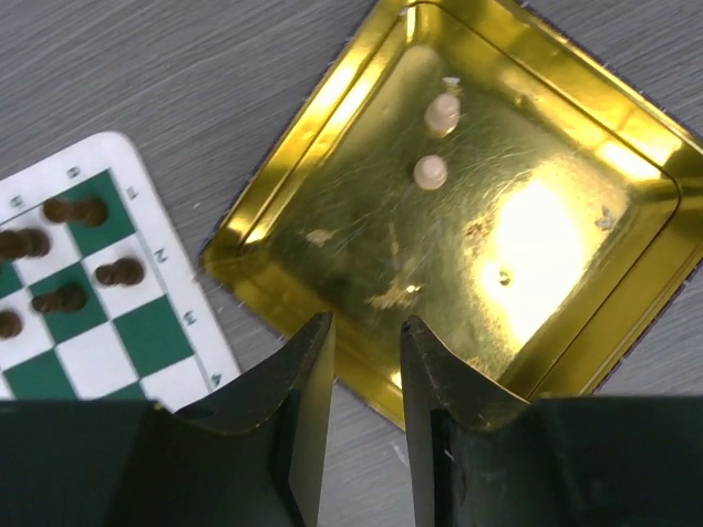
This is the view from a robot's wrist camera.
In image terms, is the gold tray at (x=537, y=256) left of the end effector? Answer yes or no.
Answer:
No
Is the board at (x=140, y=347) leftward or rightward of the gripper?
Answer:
left
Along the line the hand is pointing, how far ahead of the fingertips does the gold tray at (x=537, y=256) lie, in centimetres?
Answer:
7.8
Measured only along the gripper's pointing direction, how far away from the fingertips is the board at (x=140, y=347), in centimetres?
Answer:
5.4
